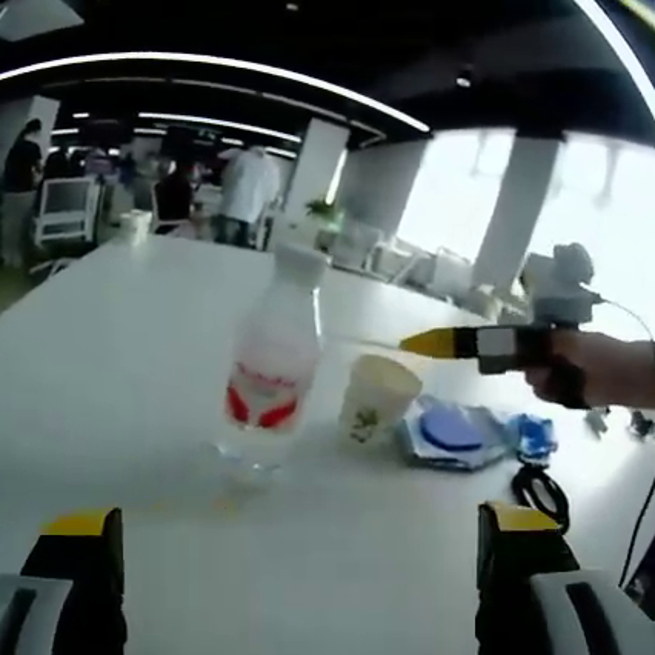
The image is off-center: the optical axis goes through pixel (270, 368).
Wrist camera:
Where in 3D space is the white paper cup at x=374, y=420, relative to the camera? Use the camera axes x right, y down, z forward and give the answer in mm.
77, 45, 290
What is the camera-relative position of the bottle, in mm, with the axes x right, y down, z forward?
-7, -14, 186
